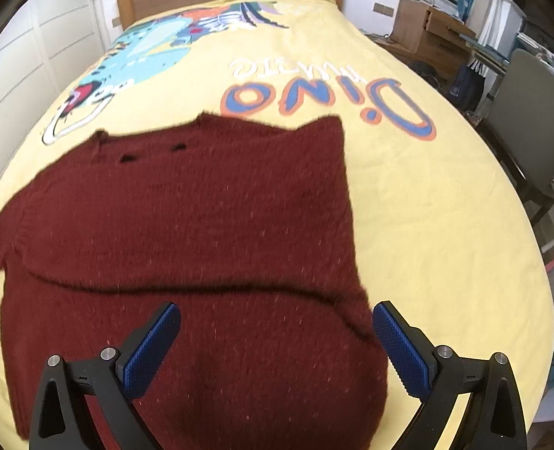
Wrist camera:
Camera distance of the yellow bedspread @ 432,212 in centimetres? Leave out the unit. Answer: 21.0
In this photo, does the dark red knitted sweater @ 193,219 lie less than 10 cm from the point the shot was taken from? Answer: No
closer one? point 384,166 / point 159,273 Answer: point 159,273
Which has the larger distance to the camera, point 169,401 or point 440,316? Answer: point 440,316
How much farther away does point 151,126 sit than point 131,236 in centimetres? Leave out the unit. Answer: 9.2
